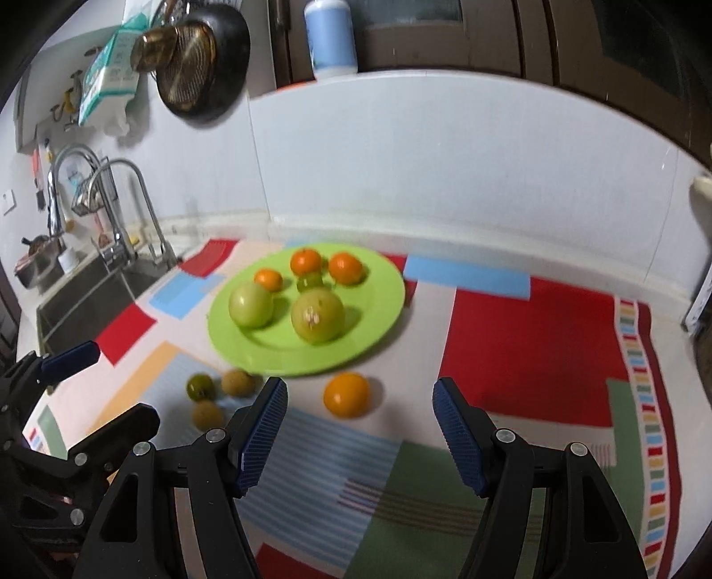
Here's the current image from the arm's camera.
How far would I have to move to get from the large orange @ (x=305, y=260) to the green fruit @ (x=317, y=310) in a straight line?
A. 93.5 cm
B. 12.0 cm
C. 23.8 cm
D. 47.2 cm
B
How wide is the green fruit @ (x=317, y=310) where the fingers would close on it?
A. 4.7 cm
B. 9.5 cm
A
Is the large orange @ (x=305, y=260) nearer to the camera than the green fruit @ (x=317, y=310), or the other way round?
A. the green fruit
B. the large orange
A
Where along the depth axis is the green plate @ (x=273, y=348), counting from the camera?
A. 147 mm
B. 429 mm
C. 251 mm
C
